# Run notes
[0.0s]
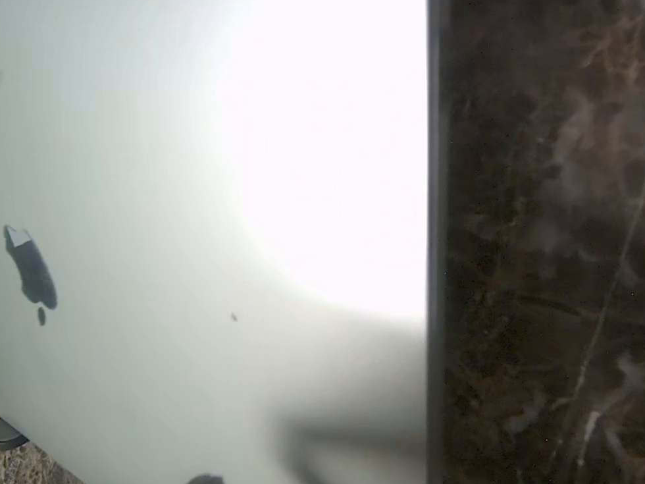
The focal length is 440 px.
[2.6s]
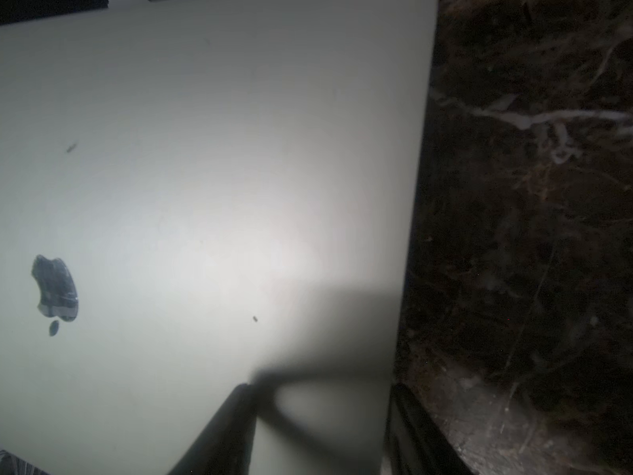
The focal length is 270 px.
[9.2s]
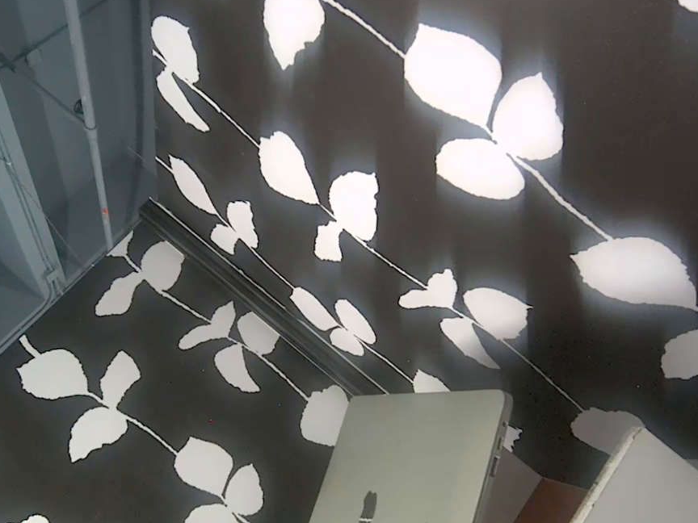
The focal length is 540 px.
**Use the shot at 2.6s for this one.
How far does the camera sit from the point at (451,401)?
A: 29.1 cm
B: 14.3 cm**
B: 14.3 cm

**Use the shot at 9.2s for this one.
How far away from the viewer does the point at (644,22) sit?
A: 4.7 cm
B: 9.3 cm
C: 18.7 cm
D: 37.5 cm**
D: 37.5 cm

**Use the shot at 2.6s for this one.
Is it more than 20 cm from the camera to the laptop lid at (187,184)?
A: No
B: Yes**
A: No

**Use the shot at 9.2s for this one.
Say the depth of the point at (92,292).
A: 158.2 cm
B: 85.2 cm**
B: 85.2 cm

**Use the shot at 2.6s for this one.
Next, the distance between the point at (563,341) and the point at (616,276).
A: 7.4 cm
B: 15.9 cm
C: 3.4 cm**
C: 3.4 cm

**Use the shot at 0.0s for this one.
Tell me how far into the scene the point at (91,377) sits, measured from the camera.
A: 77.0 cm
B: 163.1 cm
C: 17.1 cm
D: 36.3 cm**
C: 17.1 cm

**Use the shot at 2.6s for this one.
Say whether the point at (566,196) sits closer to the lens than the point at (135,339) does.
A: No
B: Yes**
A: No

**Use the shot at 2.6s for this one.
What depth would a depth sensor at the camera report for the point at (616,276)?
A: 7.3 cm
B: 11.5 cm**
B: 11.5 cm

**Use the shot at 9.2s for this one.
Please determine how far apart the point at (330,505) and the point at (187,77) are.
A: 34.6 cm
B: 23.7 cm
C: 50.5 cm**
C: 50.5 cm

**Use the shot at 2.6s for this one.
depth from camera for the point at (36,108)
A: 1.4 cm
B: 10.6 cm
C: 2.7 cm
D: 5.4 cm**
B: 10.6 cm

